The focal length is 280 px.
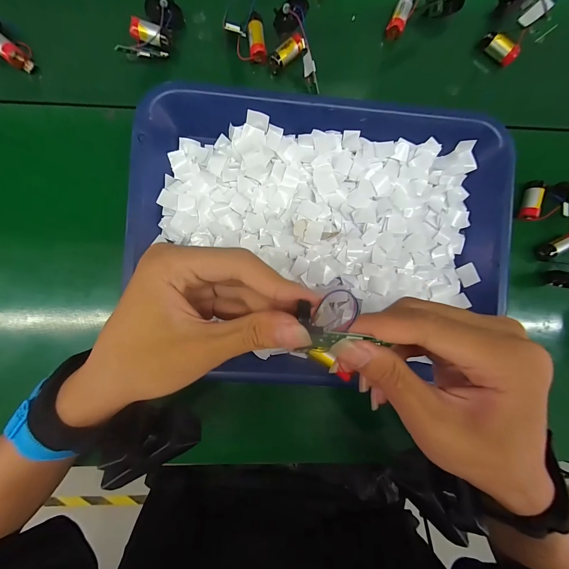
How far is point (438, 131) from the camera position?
270 millimetres

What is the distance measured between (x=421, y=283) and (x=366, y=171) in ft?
0.39

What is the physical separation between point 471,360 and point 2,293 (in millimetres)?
913

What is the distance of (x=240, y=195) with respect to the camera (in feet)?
0.84

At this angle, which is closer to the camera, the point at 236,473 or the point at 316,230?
the point at 316,230

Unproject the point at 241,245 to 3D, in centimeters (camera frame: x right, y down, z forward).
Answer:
(-4.0, -3.5, 25.9)

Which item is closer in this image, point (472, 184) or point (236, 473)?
point (472, 184)

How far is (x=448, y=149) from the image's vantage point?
0.28m

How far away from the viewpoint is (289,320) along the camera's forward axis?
0.13 m

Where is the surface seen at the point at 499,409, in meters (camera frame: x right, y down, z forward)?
(0.093, 0.055, 0.122)

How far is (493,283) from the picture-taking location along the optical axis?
0.862 feet

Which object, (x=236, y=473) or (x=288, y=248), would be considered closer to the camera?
(x=288, y=248)

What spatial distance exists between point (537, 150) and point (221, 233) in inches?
20.55

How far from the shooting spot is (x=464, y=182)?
290 mm

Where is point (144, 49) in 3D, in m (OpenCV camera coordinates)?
(-0.127, -0.213, 0.261)

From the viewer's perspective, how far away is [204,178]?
0.26m

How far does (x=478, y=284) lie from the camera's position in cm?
27.1

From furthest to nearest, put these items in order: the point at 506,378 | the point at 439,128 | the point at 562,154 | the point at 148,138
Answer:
the point at 562,154 → the point at 439,128 → the point at 148,138 → the point at 506,378

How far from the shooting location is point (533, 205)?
28.9cm

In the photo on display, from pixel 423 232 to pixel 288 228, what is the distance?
0.13 meters

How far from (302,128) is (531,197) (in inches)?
9.29

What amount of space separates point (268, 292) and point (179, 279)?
0.04 metres

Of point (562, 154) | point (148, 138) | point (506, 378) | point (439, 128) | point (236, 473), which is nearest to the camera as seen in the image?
point (506, 378)
